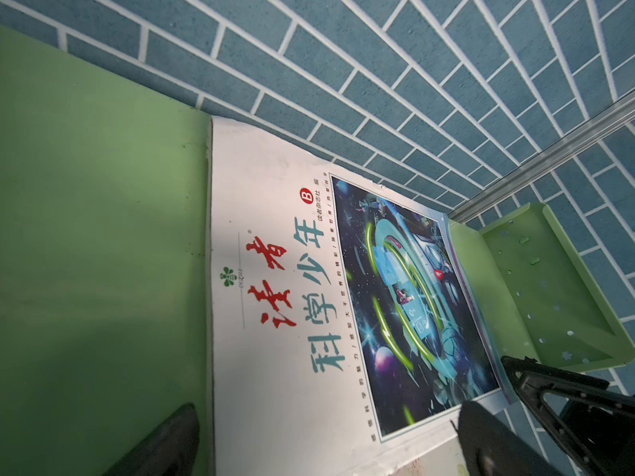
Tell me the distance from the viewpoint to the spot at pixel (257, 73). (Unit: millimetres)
338 millimetres.
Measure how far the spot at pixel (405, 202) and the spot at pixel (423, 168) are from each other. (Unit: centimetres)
32.0 centimetres.
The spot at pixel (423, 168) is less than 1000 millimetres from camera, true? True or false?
True.
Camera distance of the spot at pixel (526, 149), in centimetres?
55.5 centimetres.
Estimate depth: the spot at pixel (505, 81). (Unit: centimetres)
41.0 centimetres.
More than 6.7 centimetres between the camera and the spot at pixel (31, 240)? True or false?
True.
